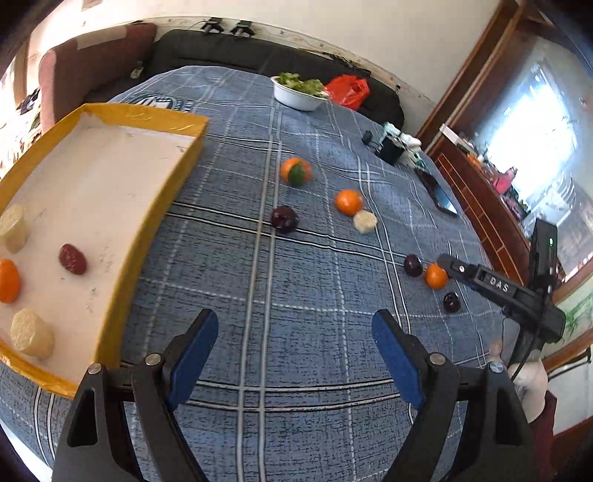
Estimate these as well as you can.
foreground pick, point (333,74) vs point (426,382) - Point (426,382)
point (433,202) or point (341,235) farther away - Point (433,202)
estimated depth of point (190,73) - 41.1 centimetres
sensor-to-point (177,328) distance - 13.8 centimetres
depth to point (364,433) - 13.1 centimetres
